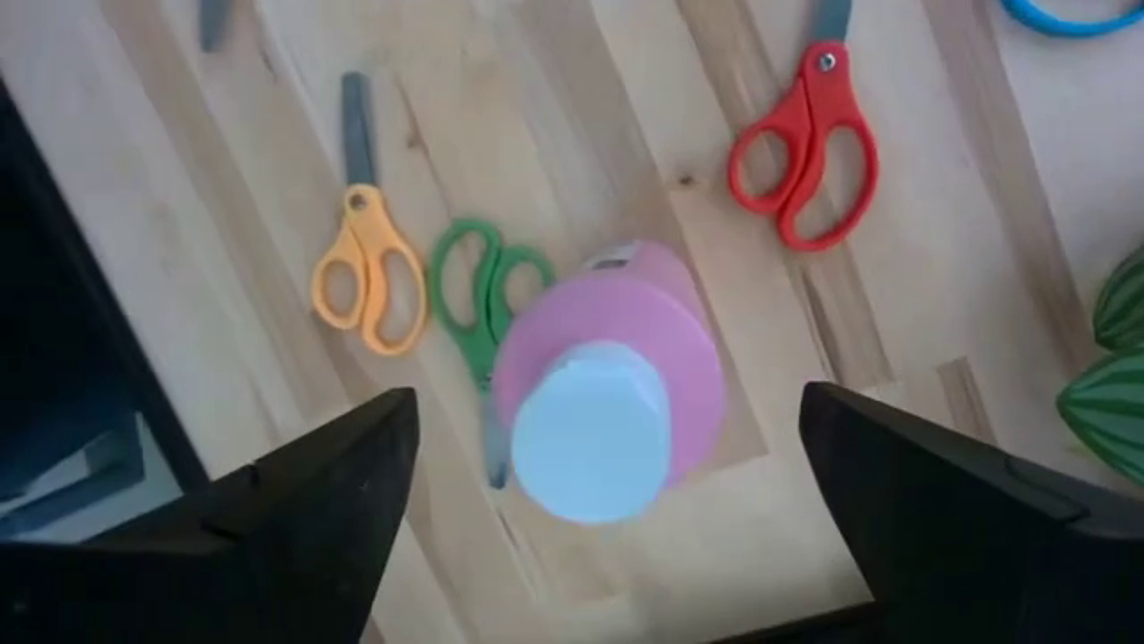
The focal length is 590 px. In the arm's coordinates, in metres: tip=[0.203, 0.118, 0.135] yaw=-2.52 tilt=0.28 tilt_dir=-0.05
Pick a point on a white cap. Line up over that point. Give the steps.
White cap: pixel (592, 435)
Going straight down, the gripper lands at: (628, 421)
Error right in the image ≈ -0.005 m
Error up in the image ≈ 0.001 m
Image right, in the arm's axes = (cos(yaw), sin(yaw)) = (cos(-2.52), sin(-2.52)) = (-0.813, -0.582)
Image up, in the arm's axes = (-sin(yaw), cos(yaw)) = (0.582, -0.813)
Move = error right × image right + error up × image up = -0.005 × (-0.813, -0.582) + 0.001 × (0.582, -0.813) = (0.005, 0.002) m
New position = tip + move = (0.203, 0.118) + (0.005, 0.002) = (0.208, 0.120) m
Distance to move = √(0.005² + 0.002²) = 0.005 m
Lined up before the move (within 0.02 m)? 0.005 < 0.02, so yes
